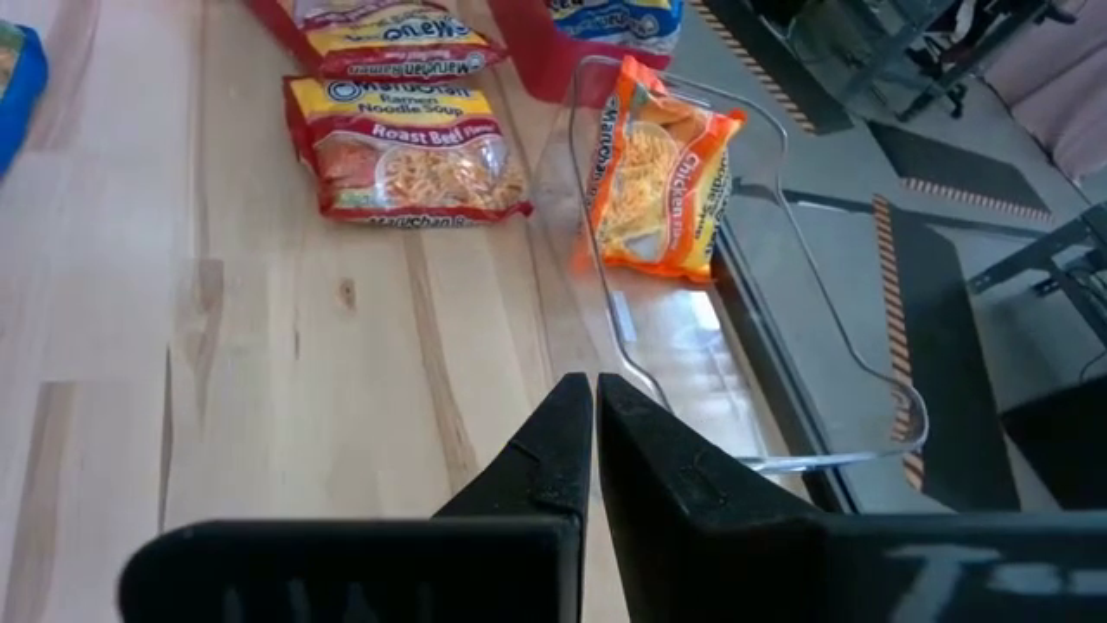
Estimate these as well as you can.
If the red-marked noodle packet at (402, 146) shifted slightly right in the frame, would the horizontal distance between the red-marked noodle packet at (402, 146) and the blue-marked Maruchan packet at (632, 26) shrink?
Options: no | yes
yes

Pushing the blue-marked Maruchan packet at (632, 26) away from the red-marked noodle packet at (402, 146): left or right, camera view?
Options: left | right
right

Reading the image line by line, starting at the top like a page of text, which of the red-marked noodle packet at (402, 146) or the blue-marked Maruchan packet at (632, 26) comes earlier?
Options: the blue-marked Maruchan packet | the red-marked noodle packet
the blue-marked Maruchan packet

